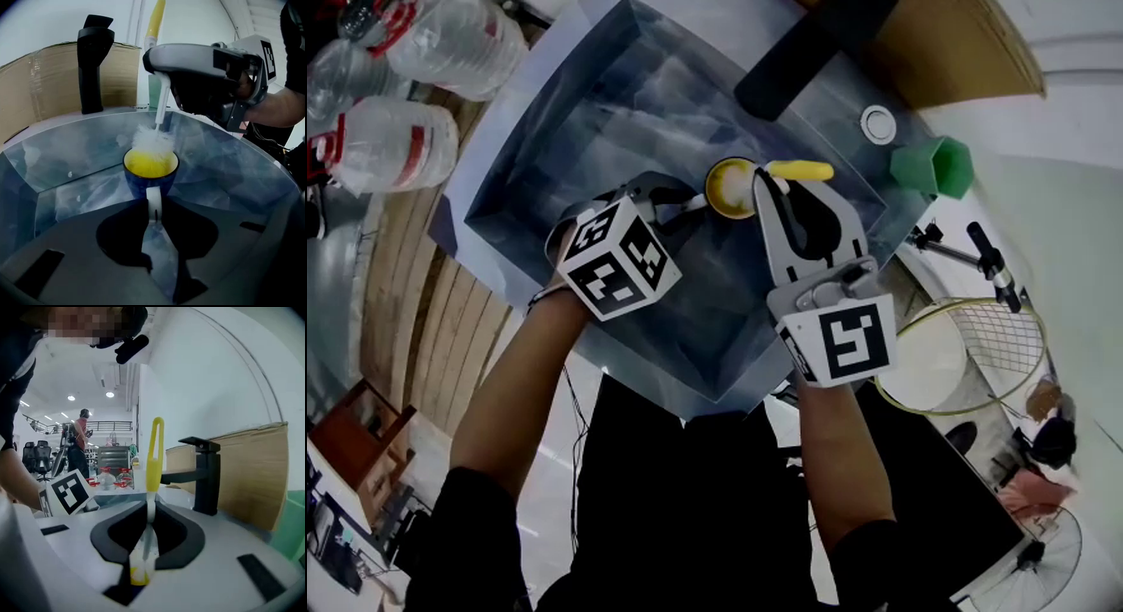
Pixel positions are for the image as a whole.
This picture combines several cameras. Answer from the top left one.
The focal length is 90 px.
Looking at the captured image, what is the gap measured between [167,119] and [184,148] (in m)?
0.10

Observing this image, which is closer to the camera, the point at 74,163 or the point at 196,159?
the point at 74,163

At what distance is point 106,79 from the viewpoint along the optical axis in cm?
20.6

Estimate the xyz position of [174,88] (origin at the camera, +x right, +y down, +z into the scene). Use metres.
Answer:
(0.033, -0.097, 0.116)

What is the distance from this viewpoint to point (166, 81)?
0.297 ft

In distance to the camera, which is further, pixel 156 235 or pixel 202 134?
pixel 202 134

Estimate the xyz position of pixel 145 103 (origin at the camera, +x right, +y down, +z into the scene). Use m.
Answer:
(-0.027, -0.191, 0.326)

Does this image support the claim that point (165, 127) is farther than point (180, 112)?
Yes

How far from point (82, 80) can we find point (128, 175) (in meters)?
0.21

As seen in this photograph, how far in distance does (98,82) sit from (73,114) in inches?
3.90

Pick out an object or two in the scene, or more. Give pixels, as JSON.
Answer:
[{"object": "blue sink", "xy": [64, 179]}, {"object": "cup", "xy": [150, 172]}]

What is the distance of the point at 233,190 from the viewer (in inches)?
6.46

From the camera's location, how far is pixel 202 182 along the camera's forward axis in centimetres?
21.0

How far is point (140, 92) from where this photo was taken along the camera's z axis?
29.5cm

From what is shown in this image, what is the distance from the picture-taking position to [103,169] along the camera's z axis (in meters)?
0.22

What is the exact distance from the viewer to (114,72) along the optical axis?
20.5 centimetres

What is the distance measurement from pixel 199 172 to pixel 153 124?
7.44 inches

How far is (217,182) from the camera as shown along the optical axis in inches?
7.75
